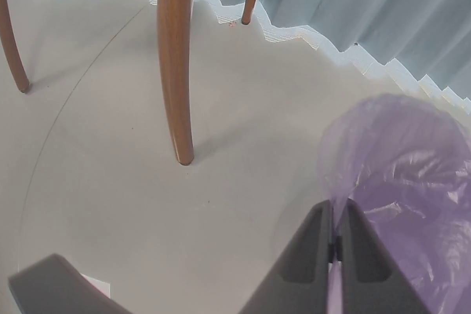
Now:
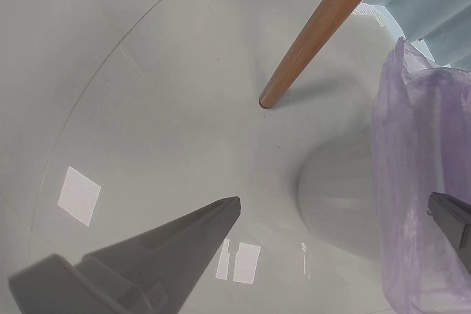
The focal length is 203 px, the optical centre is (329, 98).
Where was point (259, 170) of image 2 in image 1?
[193, 231]
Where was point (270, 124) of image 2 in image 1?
[195, 180]
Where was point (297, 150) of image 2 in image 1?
[231, 199]
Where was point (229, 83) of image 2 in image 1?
[147, 148]
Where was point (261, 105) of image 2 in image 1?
[181, 162]
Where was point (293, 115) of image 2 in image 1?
[219, 164]
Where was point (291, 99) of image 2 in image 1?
[214, 147]
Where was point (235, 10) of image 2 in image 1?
[145, 74]
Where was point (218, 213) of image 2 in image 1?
on the gripper
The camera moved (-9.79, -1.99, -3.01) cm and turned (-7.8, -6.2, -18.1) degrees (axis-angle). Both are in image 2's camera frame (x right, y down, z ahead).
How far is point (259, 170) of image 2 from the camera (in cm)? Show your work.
In image 1: (193, 231)
Lens distortion: too large to triangulate
Depth by eye: about 28.0 cm
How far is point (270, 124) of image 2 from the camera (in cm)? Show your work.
In image 1: (195, 180)
Lens distortion: too large to triangulate
Depth by eye: about 31.7 cm
